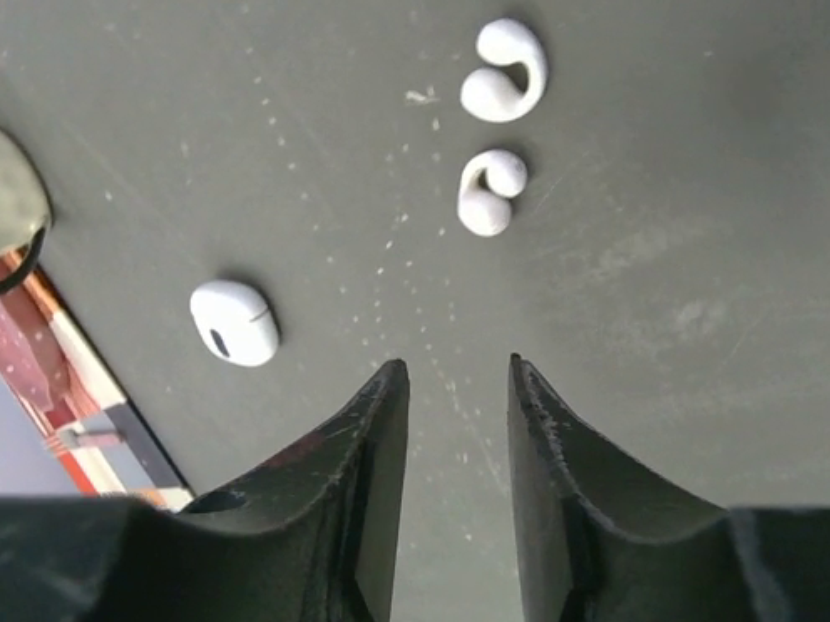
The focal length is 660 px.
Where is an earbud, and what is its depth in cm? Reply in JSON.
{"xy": [506, 42], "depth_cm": 18.1}
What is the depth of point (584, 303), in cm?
21.8
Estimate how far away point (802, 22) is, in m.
0.14
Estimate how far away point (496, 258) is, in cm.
23.3
